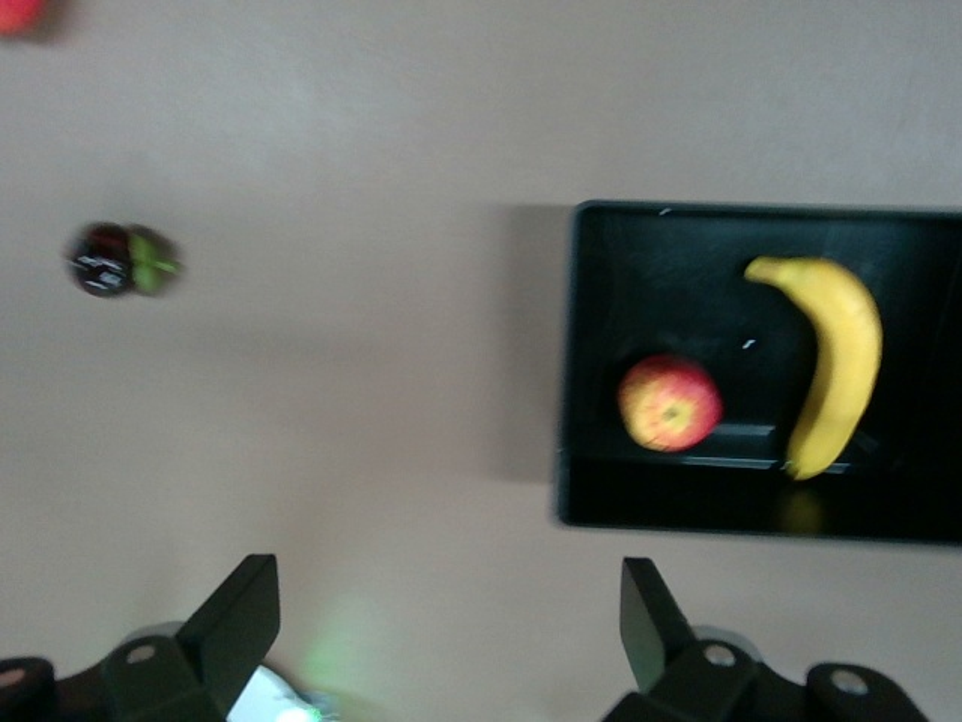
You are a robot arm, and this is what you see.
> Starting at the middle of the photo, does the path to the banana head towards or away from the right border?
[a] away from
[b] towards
[b] towards
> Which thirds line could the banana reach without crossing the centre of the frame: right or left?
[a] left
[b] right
[b] right
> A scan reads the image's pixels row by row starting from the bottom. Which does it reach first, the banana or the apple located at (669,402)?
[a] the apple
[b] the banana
[a] the apple
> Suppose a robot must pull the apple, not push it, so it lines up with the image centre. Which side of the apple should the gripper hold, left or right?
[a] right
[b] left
[b] left
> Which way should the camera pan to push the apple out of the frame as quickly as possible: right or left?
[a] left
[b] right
[a] left
